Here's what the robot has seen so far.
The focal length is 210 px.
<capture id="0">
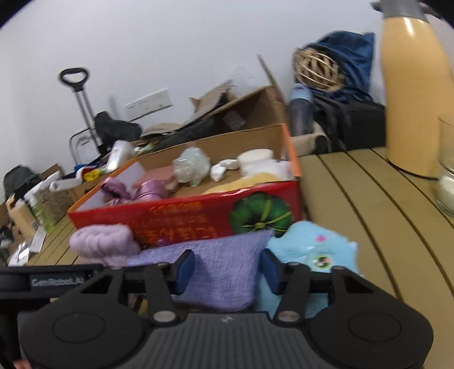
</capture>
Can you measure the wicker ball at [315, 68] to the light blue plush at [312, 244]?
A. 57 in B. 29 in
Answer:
B. 29 in
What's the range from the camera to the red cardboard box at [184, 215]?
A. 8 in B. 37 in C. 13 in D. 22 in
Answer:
A. 8 in
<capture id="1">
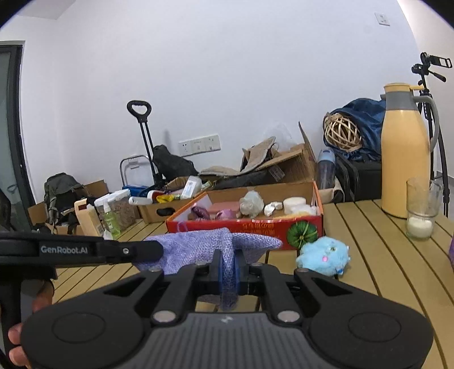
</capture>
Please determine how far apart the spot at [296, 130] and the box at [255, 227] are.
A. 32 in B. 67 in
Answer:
A. 32 in
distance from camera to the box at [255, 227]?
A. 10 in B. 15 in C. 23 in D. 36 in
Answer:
B. 15 in
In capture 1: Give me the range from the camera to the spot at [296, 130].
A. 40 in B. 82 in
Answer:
A. 40 in
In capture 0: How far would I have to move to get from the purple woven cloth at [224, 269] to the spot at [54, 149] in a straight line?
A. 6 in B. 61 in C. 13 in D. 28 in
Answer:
B. 61 in
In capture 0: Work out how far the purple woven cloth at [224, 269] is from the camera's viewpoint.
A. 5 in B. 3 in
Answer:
A. 5 in
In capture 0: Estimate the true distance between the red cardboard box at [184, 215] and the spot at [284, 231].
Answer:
4 in.
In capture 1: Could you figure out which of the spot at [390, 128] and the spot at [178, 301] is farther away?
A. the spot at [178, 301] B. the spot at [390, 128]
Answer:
B. the spot at [390, 128]
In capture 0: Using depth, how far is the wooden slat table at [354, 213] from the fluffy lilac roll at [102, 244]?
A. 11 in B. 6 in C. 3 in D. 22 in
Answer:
A. 11 in
